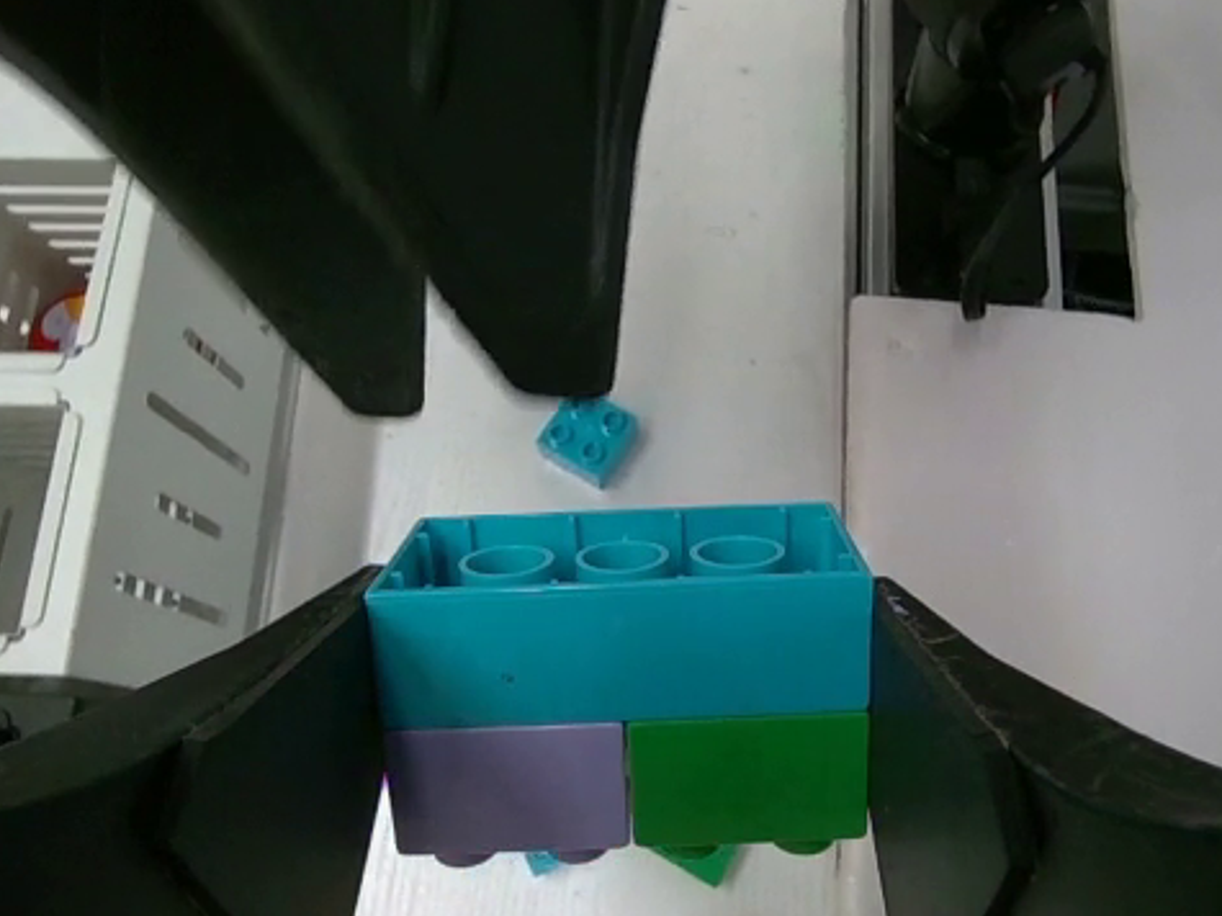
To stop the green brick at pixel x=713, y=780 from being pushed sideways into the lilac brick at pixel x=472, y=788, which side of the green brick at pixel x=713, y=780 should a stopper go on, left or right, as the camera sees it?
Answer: left
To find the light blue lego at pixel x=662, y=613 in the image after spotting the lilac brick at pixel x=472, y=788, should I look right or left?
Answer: right
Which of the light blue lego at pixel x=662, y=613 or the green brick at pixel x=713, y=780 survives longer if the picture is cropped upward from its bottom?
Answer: the light blue lego
